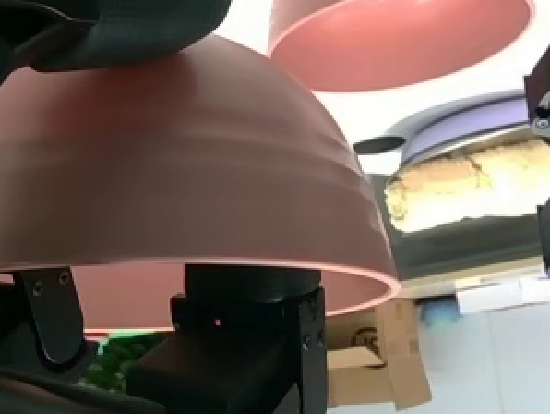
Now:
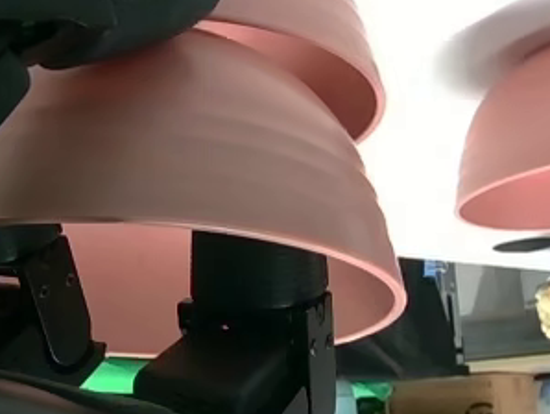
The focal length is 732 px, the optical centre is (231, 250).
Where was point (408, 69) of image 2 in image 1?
out of view
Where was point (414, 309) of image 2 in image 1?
hidden
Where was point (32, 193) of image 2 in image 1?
moved
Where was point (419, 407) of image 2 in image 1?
hidden
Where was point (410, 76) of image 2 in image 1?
out of view
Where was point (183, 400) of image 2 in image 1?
on the gripper
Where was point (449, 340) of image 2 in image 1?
hidden
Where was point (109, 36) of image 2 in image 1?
on the gripper
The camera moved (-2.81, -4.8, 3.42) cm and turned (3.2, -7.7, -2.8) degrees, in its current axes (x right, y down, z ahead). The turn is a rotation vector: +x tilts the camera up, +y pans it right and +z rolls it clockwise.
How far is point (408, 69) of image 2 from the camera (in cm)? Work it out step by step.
Match in image 1: out of view, so can't triangulate
Depth ≈ 31.5 cm
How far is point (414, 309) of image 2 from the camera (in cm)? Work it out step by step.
Match in image 1: hidden, so can't triangulate
Depth ≈ 105.3 cm
